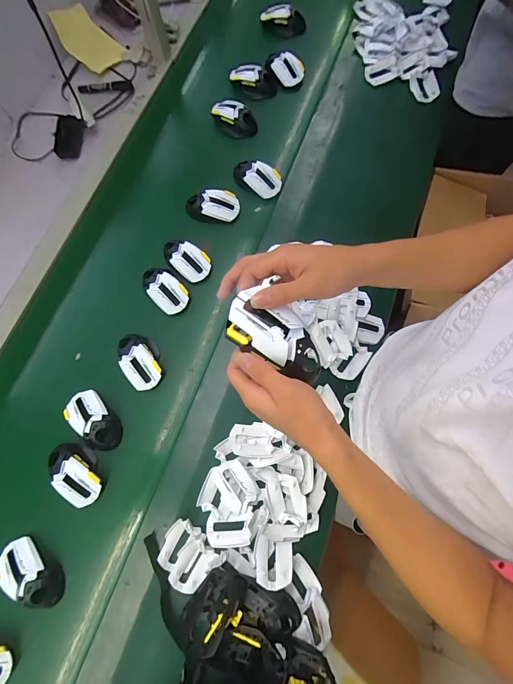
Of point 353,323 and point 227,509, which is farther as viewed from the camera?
point 353,323

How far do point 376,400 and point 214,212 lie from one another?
0.50 metres

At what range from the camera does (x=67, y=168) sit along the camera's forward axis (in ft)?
2.50

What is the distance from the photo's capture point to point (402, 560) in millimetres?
299

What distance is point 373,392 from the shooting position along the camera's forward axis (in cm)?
46.6

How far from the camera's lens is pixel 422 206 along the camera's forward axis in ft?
2.67

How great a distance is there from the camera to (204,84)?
82.1 centimetres

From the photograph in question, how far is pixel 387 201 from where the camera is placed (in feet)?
2.63

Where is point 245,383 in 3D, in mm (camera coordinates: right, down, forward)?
(-11, 41, 329)

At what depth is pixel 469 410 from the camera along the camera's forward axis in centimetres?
27.7

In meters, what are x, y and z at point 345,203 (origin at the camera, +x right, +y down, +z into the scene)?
(0.216, -0.336, 0.793)

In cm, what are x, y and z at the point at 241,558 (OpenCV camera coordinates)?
(-2.4, 35.3, 53.3)

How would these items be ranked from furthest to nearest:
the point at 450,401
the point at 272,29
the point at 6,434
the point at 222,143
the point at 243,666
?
the point at 272,29
the point at 222,143
the point at 6,434
the point at 243,666
the point at 450,401

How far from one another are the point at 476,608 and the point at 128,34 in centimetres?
129.0

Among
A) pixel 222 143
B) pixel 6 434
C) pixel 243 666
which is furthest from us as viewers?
pixel 222 143

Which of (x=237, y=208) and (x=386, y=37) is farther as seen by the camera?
(x=386, y=37)

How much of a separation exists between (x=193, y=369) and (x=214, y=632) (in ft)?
1.32

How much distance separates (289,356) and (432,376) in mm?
157

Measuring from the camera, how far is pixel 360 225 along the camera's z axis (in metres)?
0.83

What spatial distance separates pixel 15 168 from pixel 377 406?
37.05 inches

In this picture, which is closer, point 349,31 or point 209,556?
point 209,556

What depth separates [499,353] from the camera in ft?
0.91

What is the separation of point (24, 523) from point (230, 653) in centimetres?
41.2
